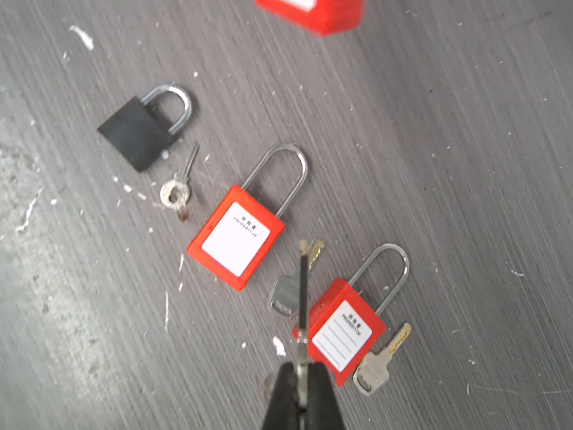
1. What would the black padlock seen at (136, 131) measure tip to tip? Measure in centimetres. No need to be exact.
5
2. What length does the red padlock seen at (240, 233) have? Measure in centimetres. No need to be exact.
9
3. What does the red padlock seen at (240, 233) measure across? Measure in centimetres. No need to be exact.
4
4. I'd like the distance from the camera to the red padlock seen at (240, 233). Measure in centimetres. No need to be exact.
20
